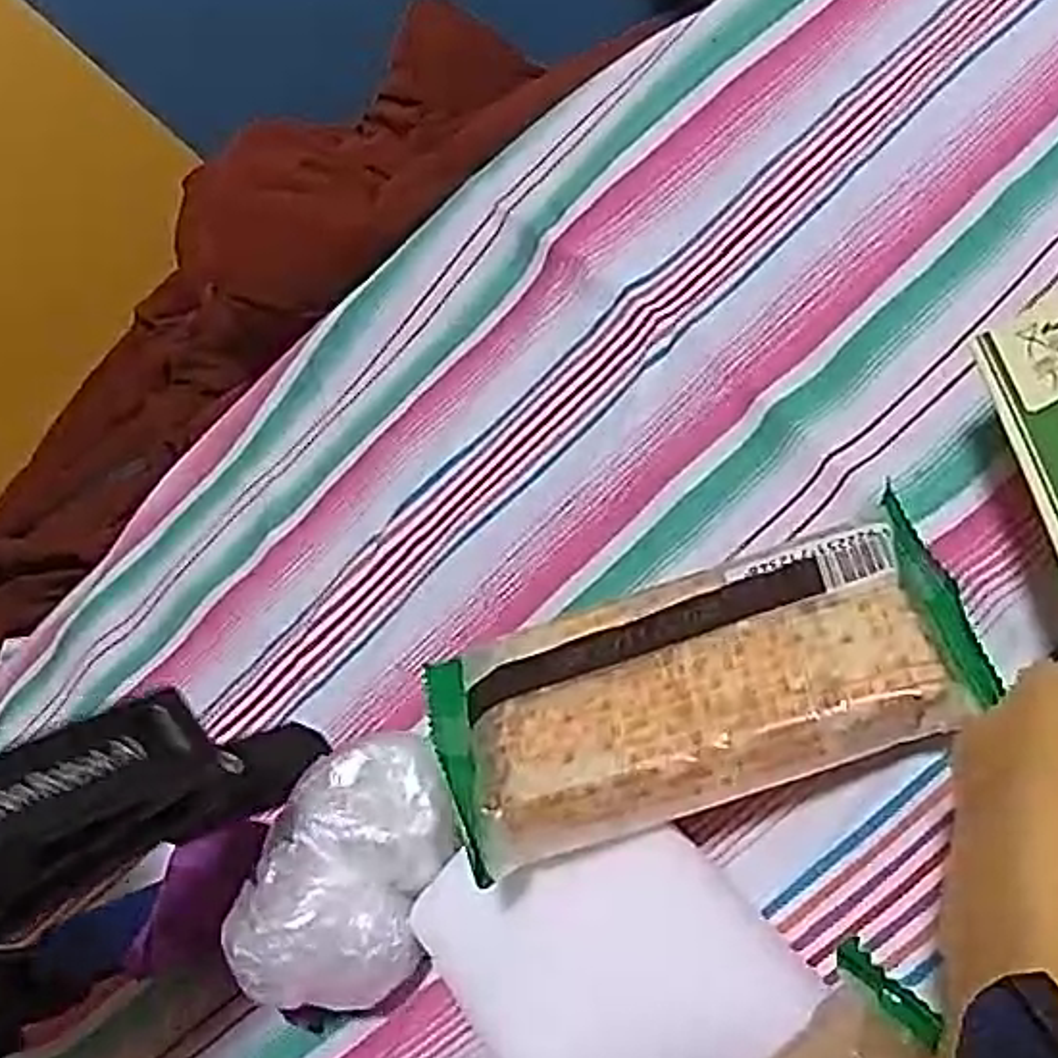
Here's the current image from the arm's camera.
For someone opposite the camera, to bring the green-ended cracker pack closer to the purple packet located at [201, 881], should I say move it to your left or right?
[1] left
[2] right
2
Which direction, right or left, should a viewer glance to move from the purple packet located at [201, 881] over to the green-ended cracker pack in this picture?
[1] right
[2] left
1
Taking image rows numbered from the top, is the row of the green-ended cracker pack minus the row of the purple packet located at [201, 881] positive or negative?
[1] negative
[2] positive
1
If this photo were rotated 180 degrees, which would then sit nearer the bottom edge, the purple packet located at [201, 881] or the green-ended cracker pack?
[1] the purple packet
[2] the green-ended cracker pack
2
